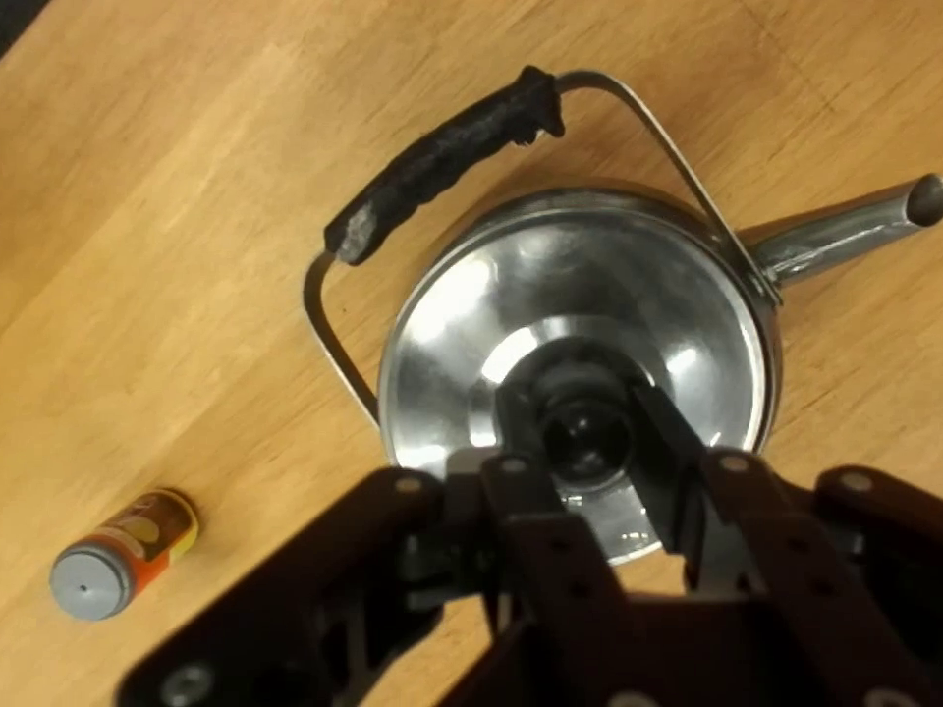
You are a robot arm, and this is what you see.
Judging from the image, the small grey-capped bottle is about 57 millimeters long.
The small grey-capped bottle is roughly 27 millimeters across.
